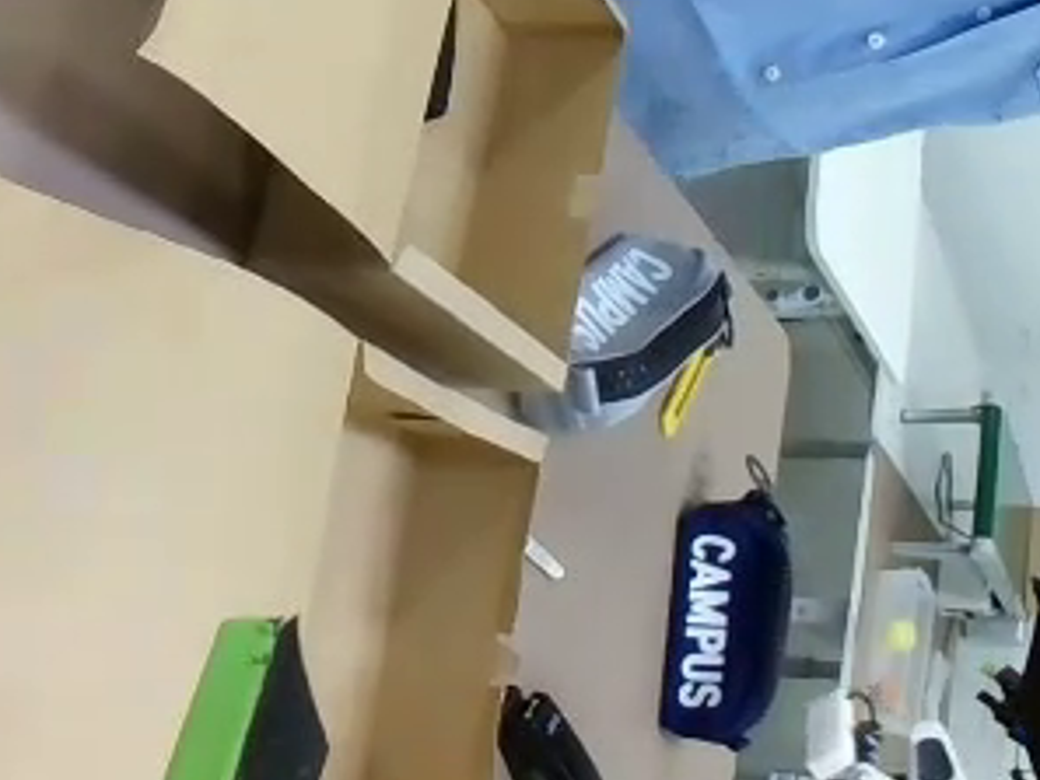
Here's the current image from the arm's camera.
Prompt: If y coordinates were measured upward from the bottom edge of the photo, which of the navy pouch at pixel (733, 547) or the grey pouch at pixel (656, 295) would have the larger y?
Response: The grey pouch.

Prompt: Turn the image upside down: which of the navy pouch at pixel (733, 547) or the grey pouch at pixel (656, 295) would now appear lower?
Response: The grey pouch.

